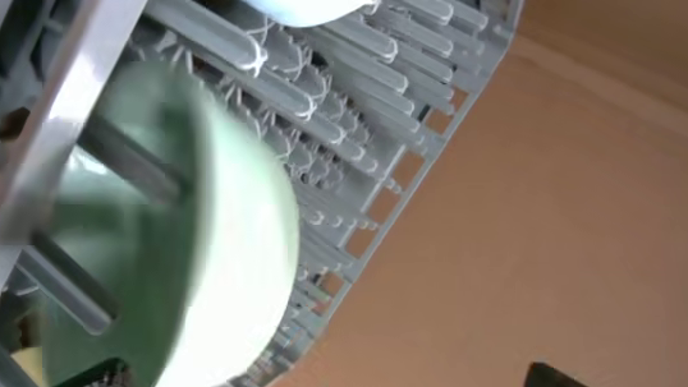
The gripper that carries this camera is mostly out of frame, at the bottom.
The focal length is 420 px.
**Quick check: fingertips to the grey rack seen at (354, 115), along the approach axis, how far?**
32.5 cm

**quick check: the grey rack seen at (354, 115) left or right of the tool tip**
Right

